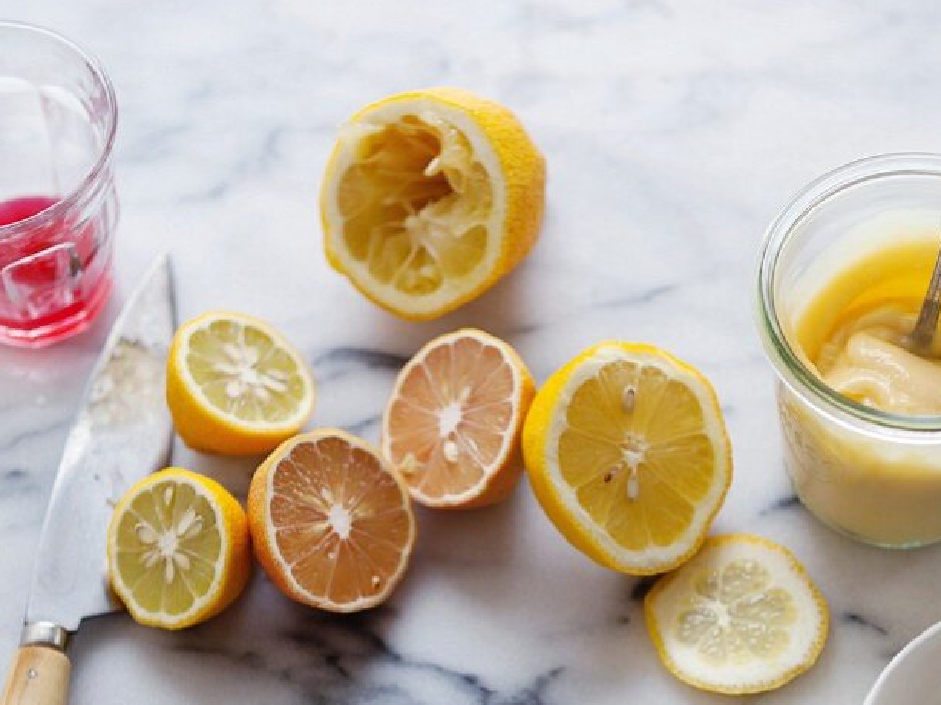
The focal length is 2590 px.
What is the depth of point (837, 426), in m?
0.691
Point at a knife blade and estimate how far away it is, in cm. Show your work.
Position in the image: (106, 457)
Edges: (52, 623), (167, 255)
Size in pixels = √((167 − 52)² + (623 − 255)²) = 386 px
Actual size ≈ 11.1 cm
Distance = focal length × actual size ÷ size in pixels = 2590 × 11.1 ÷ 386 = 74.5 cm
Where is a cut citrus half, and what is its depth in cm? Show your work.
Position in the image: (429, 200)
Edges: (354, 284), (511, 114)
Size in pixels = √((511 − 354)² + (284 − 114)²) = 231 px
Actual size ≈ 6.7 cm
Distance = focal length × actual size ÷ size in pixels = 2590 × 6.7 ÷ 231 = 75.1 cm
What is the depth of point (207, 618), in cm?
73.7
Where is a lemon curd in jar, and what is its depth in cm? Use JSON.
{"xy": [911, 386], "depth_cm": 69.8}
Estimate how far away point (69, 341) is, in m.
0.783
